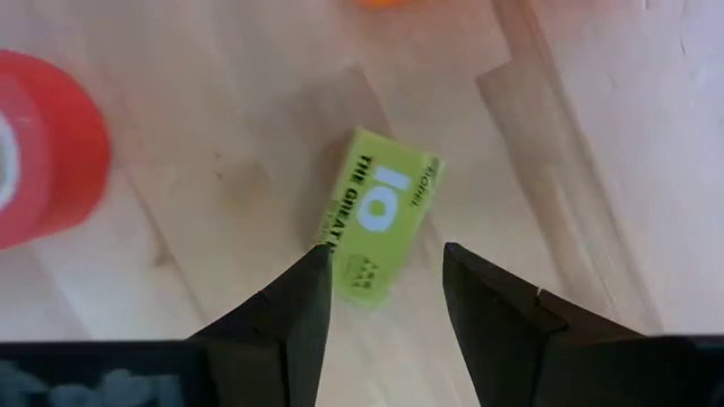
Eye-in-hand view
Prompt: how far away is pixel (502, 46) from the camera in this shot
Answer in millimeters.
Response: 115

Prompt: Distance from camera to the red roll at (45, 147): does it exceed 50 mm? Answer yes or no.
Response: yes

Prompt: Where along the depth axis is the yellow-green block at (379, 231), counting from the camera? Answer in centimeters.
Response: 11.8

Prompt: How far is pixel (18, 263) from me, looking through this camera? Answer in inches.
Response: 5.2

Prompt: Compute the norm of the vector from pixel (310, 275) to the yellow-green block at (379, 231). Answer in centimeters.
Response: 3.9

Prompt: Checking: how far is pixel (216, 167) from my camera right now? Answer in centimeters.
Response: 12.5

